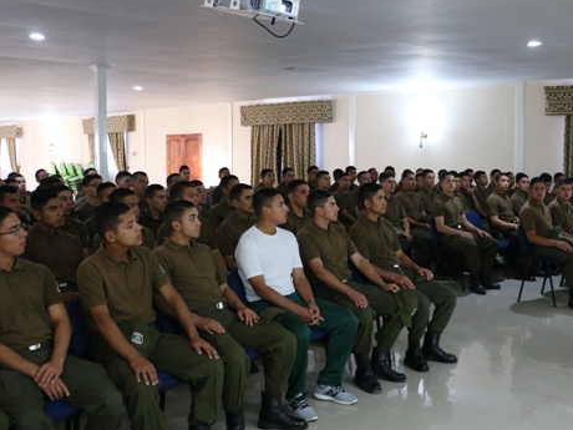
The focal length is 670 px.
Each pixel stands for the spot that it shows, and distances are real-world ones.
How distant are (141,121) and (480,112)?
8.44 m

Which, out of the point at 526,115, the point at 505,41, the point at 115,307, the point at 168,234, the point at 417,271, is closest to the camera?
the point at 115,307

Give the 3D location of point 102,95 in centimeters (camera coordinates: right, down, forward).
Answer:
(-242, -157, 900)

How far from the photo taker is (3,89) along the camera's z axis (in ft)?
38.8

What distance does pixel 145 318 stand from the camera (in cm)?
309

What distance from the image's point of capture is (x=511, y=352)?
460cm

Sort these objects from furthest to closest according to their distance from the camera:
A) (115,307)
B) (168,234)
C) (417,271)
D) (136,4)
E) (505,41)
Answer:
1. (505,41)
2. (136,4)
3. (417,271)
4. (168,234)
5. (115,307)

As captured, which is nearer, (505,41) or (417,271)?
(417,271)

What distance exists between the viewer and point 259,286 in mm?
3652

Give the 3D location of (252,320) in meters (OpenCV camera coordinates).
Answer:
(-0.17, 0.54, 3.40)

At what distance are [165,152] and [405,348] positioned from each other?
38.8ft

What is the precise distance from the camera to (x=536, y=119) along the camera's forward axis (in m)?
10.3

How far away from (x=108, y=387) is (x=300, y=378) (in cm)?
111

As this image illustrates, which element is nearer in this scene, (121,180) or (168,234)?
(168,234)

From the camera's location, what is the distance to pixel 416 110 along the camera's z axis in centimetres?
1149

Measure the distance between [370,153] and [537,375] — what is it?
8.34 metres

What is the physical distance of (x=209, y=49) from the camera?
24.6 feet

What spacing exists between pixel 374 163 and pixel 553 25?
20.4 feet

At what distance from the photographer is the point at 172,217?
136 inches

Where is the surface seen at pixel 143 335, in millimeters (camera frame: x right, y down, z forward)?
(-631, 536, 2980)

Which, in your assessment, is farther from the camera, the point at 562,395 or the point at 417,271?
the point at 417,271

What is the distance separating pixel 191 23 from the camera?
240 inches

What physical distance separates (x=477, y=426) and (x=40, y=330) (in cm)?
212
